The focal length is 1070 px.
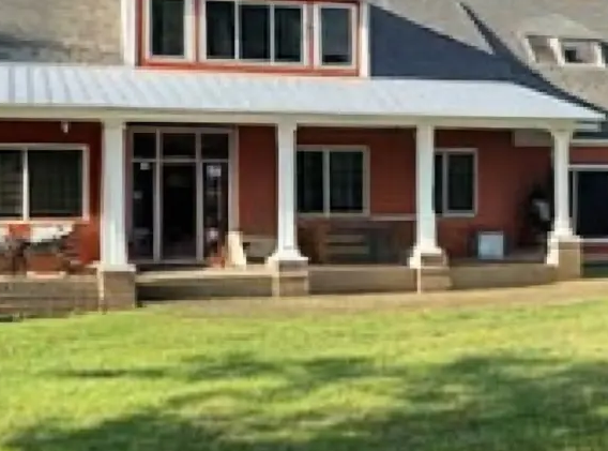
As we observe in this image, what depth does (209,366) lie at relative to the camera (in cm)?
1070

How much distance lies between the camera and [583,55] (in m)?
24.8

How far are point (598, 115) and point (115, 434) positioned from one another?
1510 cm

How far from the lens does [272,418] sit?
846 centimetres

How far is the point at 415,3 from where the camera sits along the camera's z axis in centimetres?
2371

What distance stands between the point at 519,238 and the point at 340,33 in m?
5.57

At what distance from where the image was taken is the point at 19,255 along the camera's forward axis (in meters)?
16.3

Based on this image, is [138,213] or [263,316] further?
[138,213]

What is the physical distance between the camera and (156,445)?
7651mm

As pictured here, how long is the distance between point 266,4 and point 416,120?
11.9 ft

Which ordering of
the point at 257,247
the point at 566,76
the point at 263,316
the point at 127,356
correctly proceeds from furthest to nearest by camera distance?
the point at 566,76 > the point at 257,247 > the point at 263,316 > the point at 127,356

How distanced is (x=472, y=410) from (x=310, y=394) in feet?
4.61

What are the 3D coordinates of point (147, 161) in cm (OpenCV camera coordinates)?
(-276, -113, 1867)

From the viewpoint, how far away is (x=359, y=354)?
1144 centimetres

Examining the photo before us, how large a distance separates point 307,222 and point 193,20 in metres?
4.18

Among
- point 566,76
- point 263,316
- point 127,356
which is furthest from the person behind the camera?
point 566,76

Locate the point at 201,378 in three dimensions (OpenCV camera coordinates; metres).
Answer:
(-0.96, 1.43, 10.09)

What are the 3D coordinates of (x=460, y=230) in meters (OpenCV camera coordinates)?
(3.05, 0.09, 21.17)

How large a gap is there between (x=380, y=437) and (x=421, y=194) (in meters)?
10.3

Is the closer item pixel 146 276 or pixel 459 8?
pixel 146 276

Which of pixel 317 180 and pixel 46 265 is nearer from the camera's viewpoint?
pixel 46 265

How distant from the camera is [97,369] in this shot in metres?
10.6

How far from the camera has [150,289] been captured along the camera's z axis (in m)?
15.7
